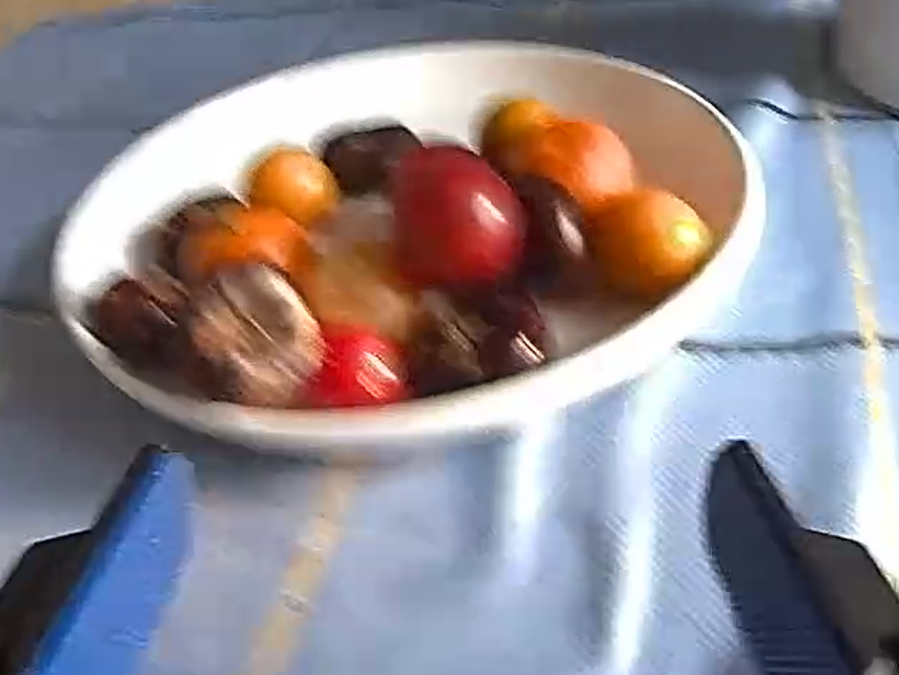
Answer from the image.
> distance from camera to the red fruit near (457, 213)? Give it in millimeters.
255
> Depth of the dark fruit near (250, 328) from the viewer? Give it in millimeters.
228
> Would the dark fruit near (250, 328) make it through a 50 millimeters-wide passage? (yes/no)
yes
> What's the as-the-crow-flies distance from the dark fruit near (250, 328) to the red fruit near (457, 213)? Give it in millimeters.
69
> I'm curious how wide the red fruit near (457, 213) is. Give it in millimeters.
39
